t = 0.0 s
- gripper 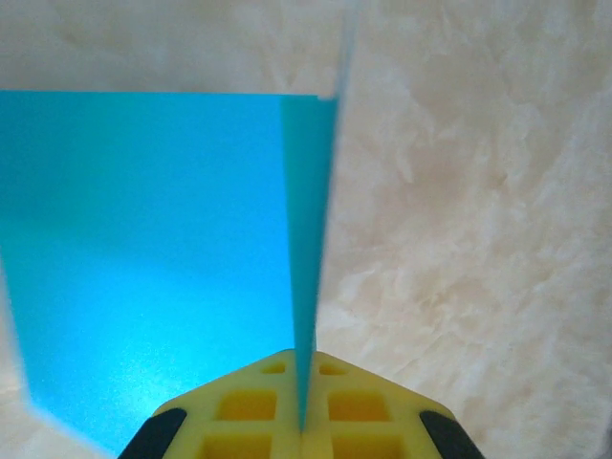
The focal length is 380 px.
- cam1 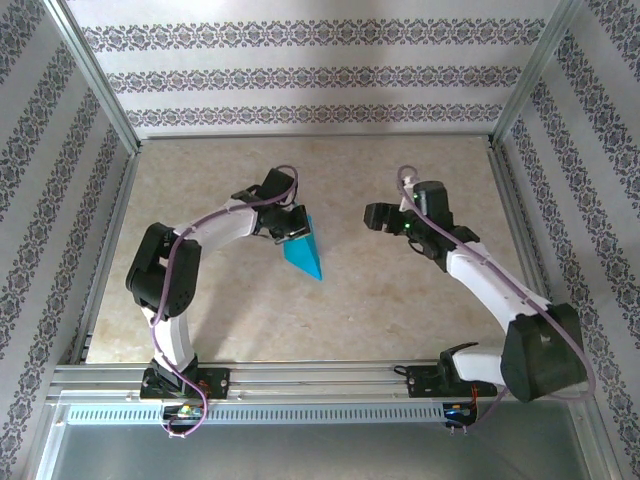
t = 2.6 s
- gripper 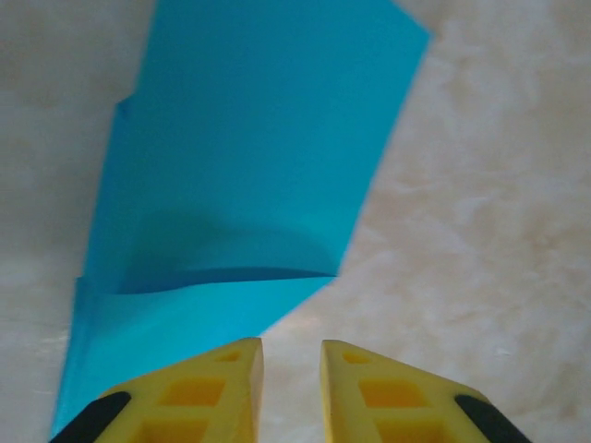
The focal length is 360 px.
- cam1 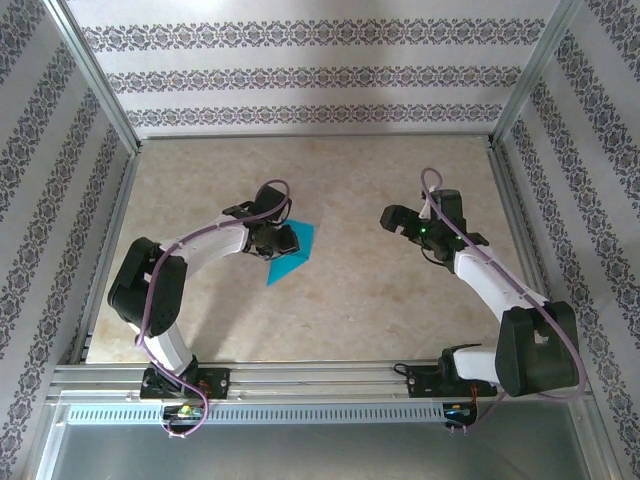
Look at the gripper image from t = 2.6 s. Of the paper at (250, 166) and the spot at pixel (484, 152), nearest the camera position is the paper at (250, 166).
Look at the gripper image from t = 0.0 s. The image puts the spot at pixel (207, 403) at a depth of 6.6 centimeters.
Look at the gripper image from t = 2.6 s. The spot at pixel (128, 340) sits 12.7 centimeters from the camera.
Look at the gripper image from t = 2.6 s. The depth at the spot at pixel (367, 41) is 13.5 centimeters.
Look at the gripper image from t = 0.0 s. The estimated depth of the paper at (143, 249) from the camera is 12.9 centimeters.
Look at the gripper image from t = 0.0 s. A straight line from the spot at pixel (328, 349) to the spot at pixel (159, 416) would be 14.0 centimeters long.
